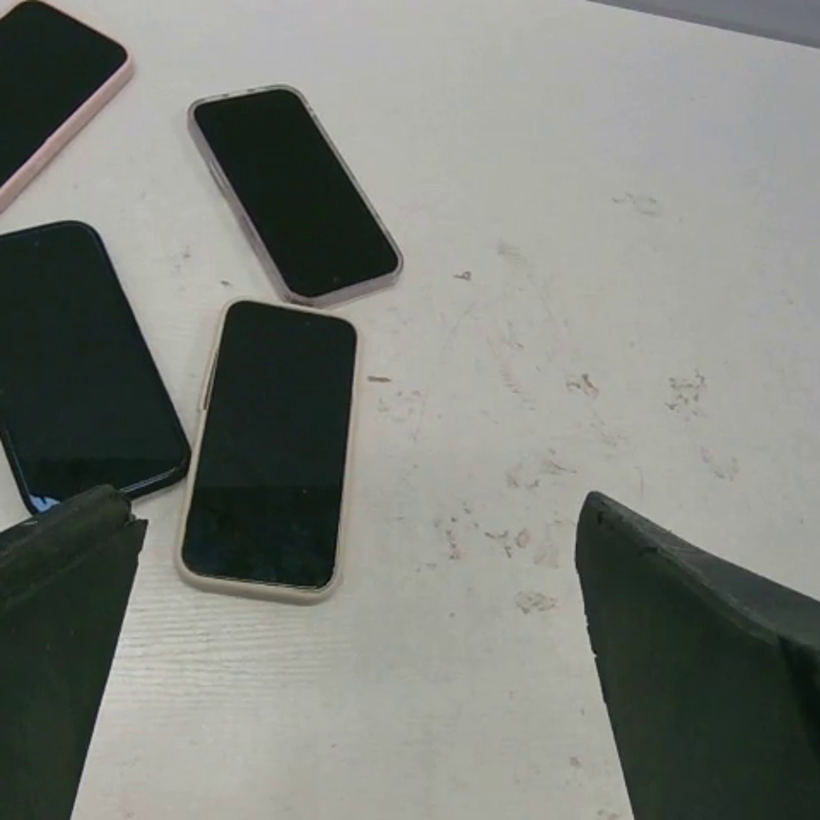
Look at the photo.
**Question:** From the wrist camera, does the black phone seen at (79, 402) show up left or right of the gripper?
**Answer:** That's left.

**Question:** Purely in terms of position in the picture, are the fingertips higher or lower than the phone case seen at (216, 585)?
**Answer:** In the picture, the fingertips appear higher than the phone case seen at (216, 585).

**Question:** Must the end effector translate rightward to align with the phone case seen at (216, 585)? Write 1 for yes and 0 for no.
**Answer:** 0

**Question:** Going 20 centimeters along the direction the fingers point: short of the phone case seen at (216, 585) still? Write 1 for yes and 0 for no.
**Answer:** 0

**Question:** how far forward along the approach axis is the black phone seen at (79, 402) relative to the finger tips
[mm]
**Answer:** 140 millimeters.

